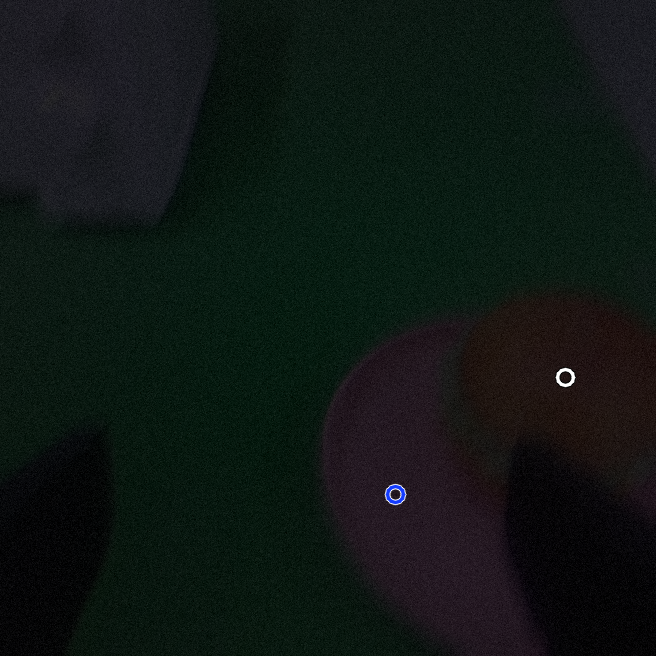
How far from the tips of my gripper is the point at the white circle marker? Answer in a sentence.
The Euclidean distance from the gripper fingertips to the point at the white circle marker is 19.6 cm.
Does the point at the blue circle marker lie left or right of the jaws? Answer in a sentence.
Relative to the gripper, the point at the blue circle marker is on the right.
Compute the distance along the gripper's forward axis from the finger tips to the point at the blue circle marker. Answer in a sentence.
Looking down the gripper's axis, the fingertips are behind the point at the blue circle marker by 20.7 cm.
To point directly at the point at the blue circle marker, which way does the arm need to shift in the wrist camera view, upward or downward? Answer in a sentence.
To face the point at the blue circle marker head-on, the arm should shift in its camera frame down.
